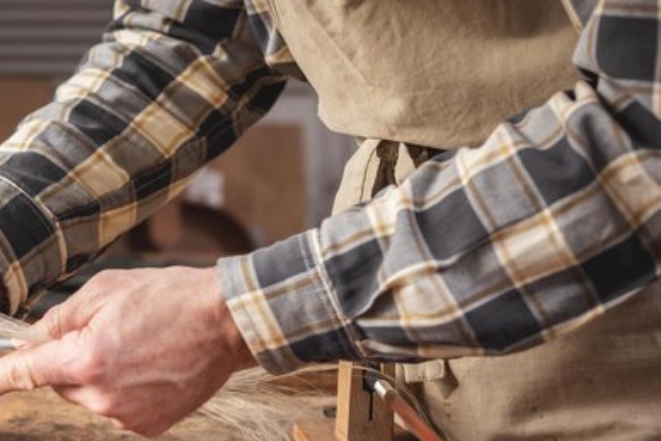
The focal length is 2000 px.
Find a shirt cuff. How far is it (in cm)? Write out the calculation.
Pixel: (287, 305)
Opposite edges: (249, 254), (326, 360)
Size in the image = sqrt((326 - 249)**2 + (360 - 254)**2) = 131 px
Real size ~ 7.8 cm
Depth = focal length * real size / size in the image = 2000 * 7.8 / 131 = 119.1 cm
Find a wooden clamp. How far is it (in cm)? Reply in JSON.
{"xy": [362, 412], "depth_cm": 138.1}
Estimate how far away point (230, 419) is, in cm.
148.9
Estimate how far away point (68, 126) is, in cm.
148.4
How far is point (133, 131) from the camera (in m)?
1.498
